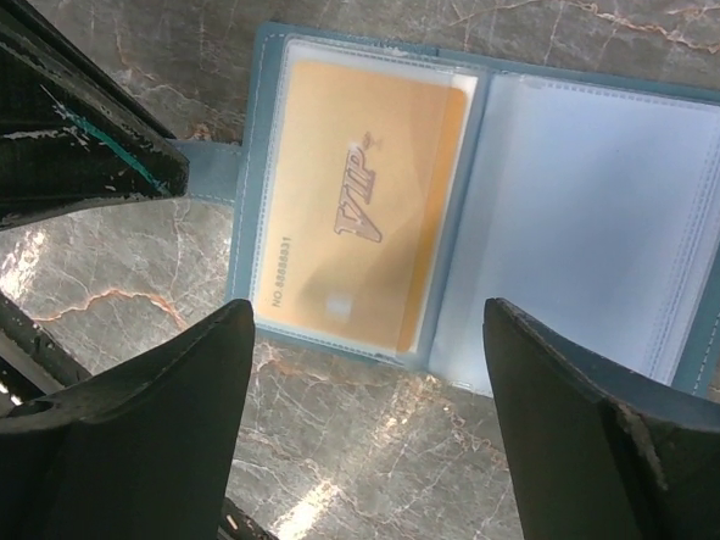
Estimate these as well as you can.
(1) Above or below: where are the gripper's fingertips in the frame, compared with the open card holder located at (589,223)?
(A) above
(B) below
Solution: B
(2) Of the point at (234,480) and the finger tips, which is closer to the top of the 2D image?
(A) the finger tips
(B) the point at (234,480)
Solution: A
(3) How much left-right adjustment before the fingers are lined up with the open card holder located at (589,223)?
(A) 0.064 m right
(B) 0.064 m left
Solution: A
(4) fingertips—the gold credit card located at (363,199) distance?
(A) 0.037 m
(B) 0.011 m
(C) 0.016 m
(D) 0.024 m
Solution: A
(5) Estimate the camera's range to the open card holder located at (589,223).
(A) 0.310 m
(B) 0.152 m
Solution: B
